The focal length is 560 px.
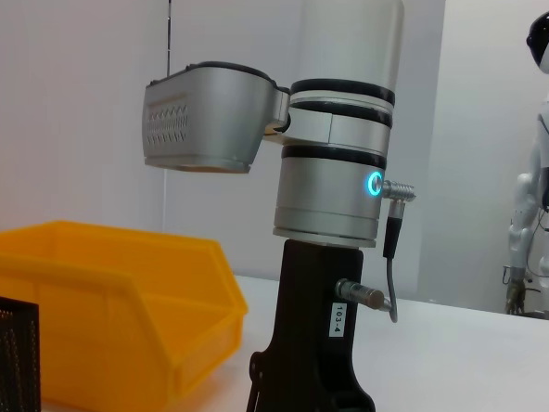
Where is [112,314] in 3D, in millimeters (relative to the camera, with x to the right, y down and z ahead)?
(-118, 79, 414)

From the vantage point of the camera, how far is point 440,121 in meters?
2.549

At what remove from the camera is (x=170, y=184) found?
0.906 m

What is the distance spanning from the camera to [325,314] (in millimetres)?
289

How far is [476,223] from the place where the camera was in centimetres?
257.9

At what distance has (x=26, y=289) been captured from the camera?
17.33 inches

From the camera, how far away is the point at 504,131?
2.488 metres

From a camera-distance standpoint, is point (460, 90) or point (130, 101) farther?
point (460, 90)

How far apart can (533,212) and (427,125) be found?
5.505 feet

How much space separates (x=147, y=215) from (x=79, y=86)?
246mm

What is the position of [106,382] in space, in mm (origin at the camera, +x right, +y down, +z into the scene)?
(-127, 134, 430)

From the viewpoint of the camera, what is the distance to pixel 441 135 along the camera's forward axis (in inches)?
100.62

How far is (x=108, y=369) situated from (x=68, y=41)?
1.358ft

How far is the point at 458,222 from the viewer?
2.599 m

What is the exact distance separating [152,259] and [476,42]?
7.482ft

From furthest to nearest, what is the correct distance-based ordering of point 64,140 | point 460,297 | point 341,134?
1. point 460,297
2. point 64,140
3. point 341,134

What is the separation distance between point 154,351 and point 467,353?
0.369 m

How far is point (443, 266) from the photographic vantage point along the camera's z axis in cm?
264.7

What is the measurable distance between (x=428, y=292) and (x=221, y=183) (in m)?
2.026

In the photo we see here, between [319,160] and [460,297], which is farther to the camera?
[460,297]

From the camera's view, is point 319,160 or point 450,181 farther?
point 450,181

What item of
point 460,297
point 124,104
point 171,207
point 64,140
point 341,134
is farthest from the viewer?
point 460,297

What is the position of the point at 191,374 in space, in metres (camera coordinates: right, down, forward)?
(-0.063, 0.128, 0.431)
